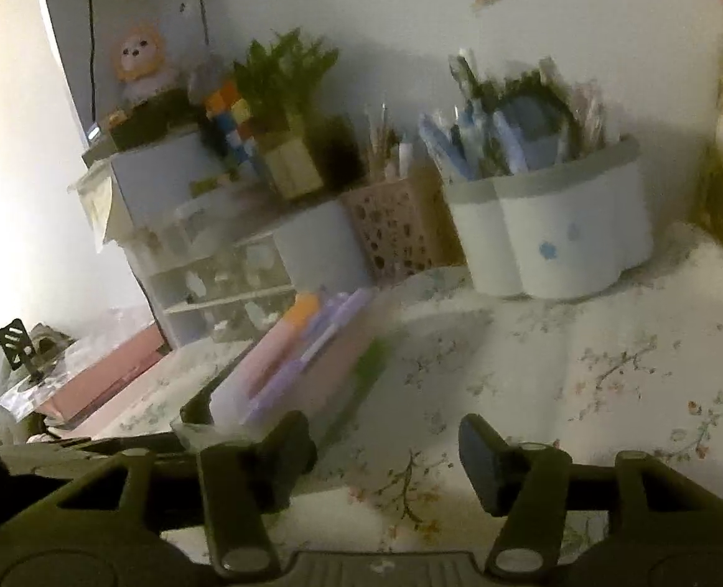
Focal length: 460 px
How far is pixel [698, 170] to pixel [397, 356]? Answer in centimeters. Just about 30.5 cm.
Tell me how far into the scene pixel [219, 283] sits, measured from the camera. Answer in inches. Approximately 16.7 in.
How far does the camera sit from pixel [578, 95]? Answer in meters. 0.254 m or so.
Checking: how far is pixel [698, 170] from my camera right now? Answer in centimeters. Estimated at 31.3 cm.
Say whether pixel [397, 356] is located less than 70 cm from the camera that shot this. yes
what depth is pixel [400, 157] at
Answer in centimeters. 39.4 cm.
